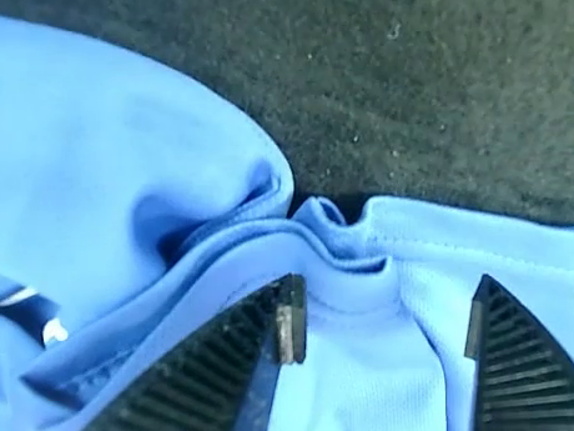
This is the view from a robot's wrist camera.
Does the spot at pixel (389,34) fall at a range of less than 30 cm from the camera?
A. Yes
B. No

A

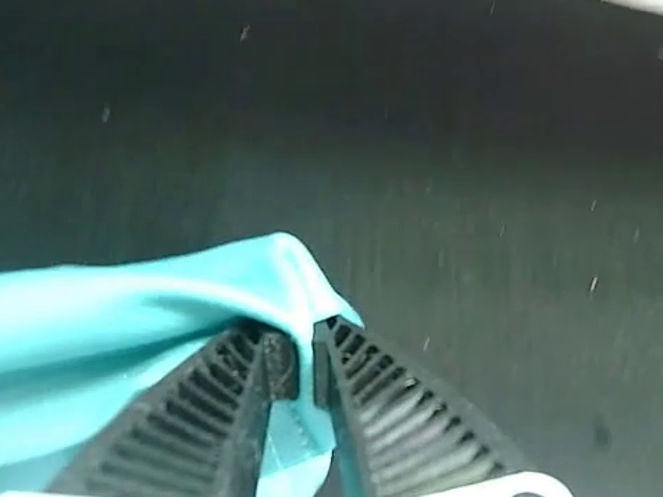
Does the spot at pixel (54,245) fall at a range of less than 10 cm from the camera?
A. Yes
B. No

B

